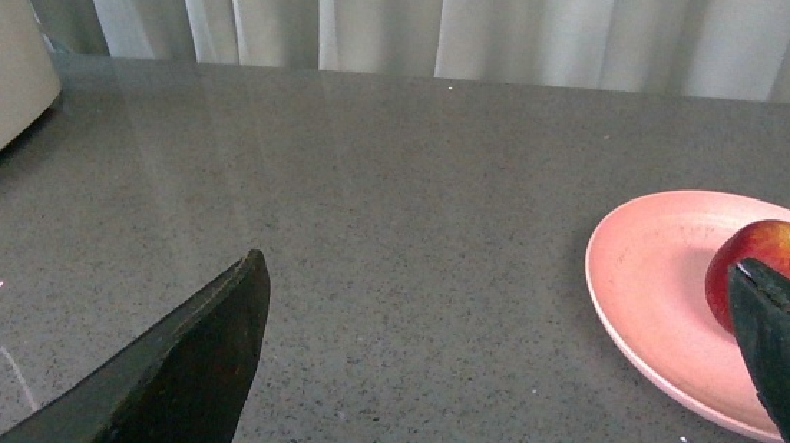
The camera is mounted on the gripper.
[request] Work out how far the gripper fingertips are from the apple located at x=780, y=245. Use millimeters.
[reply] Approximately 337 mm
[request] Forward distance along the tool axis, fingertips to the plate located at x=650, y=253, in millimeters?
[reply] Approximately 282 mm
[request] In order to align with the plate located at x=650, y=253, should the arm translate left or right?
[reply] Right
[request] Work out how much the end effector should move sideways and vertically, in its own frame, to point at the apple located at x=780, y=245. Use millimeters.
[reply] Right by 209 mm; down by 163 mm
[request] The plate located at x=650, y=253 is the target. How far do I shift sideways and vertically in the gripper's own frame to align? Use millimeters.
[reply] Right by 161 mm; down by 230 mm
